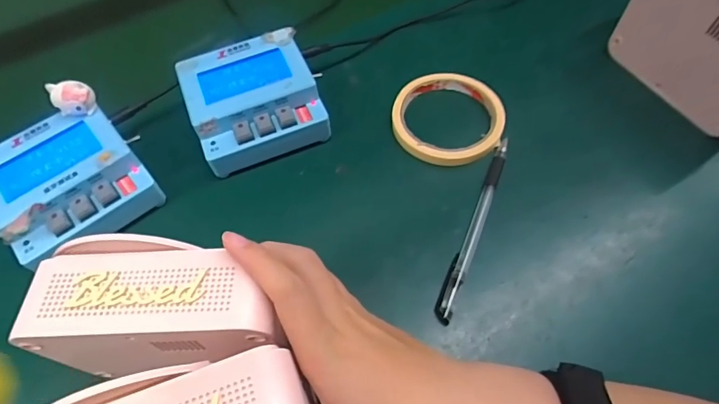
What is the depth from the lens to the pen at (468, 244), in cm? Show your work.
Edges: (505, 138), (439, 321)
Actual size parallel to the image plane ≈ 14.4 cm
Size in the image = √((505 − 439)² + (321 − 138)²) = 195 px
Focal length ≈ 440 px
Depth = focal length × actual size ÷ size in the image = 440 × 14.4 ÷ 195 = 32.5 cm
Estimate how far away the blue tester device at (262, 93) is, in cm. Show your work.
Edges: (190, 123), (314, 78)
Actual size parallel to the image plane ≈ 11.1 cm
Size in the image = √((314 − 190)² + (123 − 78)²) = 132 px
Depth = focal length × actual size ÷ size in the image = 440 × 11.1 ÷ 132 = 37.0 cm
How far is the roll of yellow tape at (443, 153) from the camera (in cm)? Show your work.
Edges: (391, 119), (506, 119)
Actual size parallel to the image plane ≈ 9.7 cm
Size in the image = 506 − 391 = 115 px
Depth = focal length × actual size ÷ size in the image = 440 × 9.7 ÷ 115 = 37.1 cm
